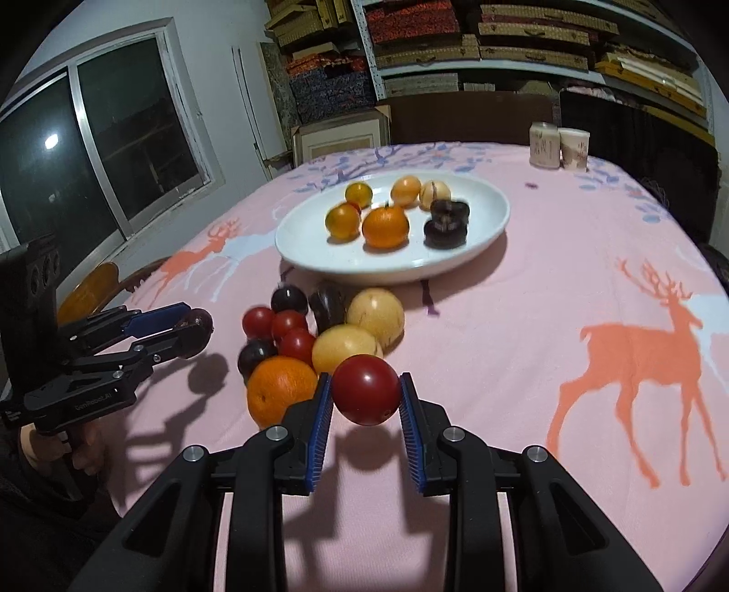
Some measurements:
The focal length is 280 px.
Tell me if the spot at pixel <352, 329> is farther away than the spot at pixel <380, 492>. Yes or no? yes
Depth-wise, how much farther is the spot at pixel <506, 280> than the spot at pixel <281, 472>? 0.154m
Distance from the spot at pixel <220, 181> to the spot at pixel <506, 280>? 1.553m
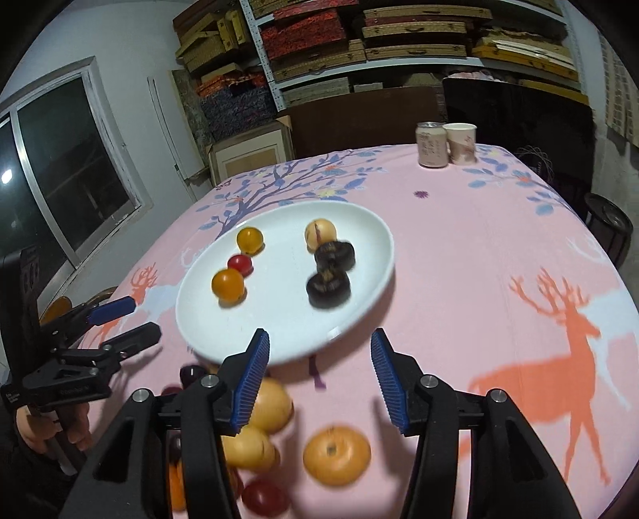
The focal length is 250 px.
Tell me if the spot at pixel <181, 216> is farther away than the spot at pixel <475, 353>. Yes or no? yes
Depth-wise, how much farther is the spot at pixel <298, 107> than the spot at pixel <378, 357>? 1.065m
Distance from the spot at pixel <475, 353> to the spot at pixel <378, 357>? 0.119m
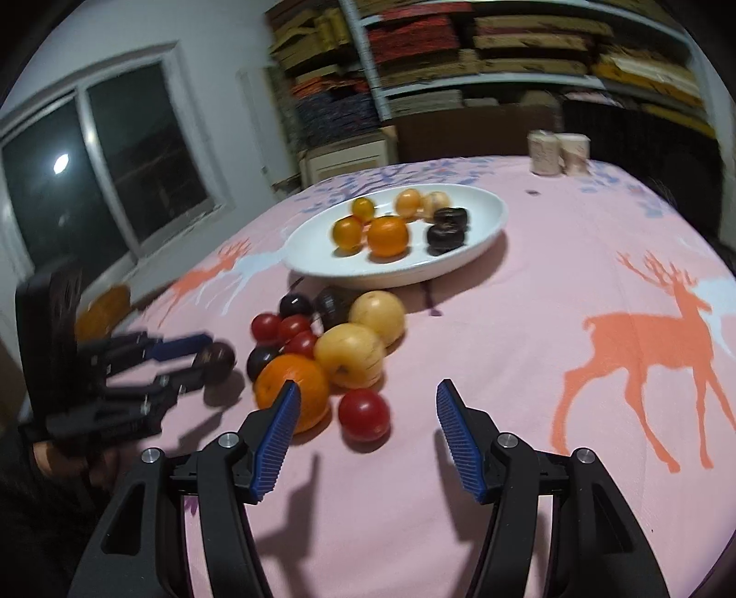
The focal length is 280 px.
Tell me if the spot at pixel <266, 194> is farther away than the spot at pixel <166, 409>. Yes or no? yes
Distance from the spot at pixel <204, 106> to the spot at pixel <284, 473>? 1.708m
